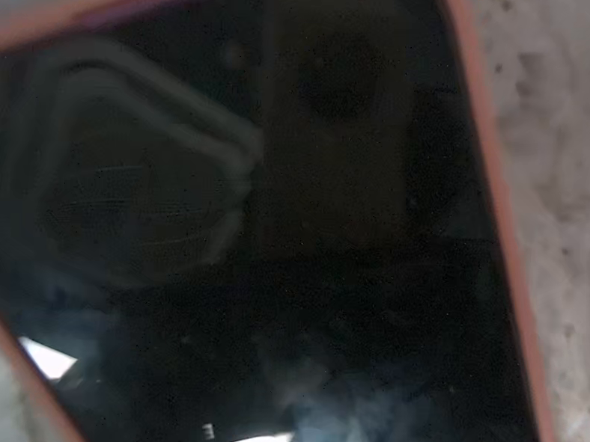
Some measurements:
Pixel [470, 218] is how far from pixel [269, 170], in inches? 1.3 inches
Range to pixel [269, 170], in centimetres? 8.2 centimetres
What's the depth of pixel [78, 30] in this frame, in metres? 0.079 metres
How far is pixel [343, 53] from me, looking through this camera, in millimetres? 78 millimetres
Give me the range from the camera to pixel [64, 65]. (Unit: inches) 3.1 inches
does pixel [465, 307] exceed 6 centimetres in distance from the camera yes
